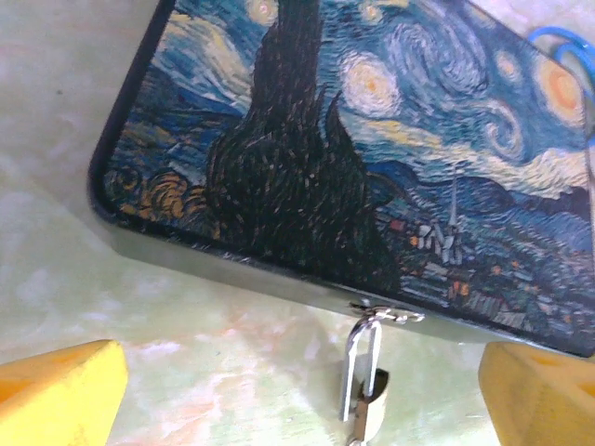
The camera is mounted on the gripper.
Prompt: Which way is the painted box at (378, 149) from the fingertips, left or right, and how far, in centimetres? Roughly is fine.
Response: That's 3 centimetres right.

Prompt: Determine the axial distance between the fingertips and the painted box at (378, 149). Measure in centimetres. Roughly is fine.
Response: Approx. 8 centimetres.

